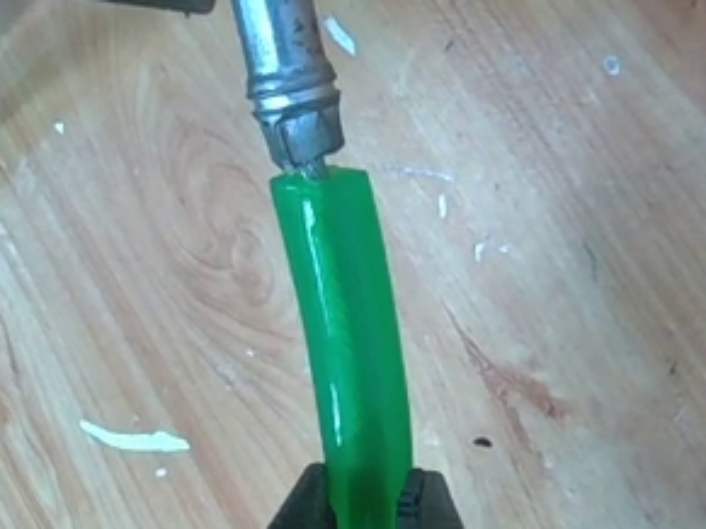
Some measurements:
What's the z-distance of the spot at (x=52, y=401) from the camera? Tell me briefly. Answer: Somewhere near 10.3 inches.
ok so the spot at (x=651, y=256) and the spot at (x=282, y=404), which one is further away from the camera in this shot
Tell me briefly. Answer: The spot at (x=282, y=404) is the more distant one.
distance from camera to the spot at (x=413, y=343)? Tell me briefly. Answer: Approximately 8.0 inches.
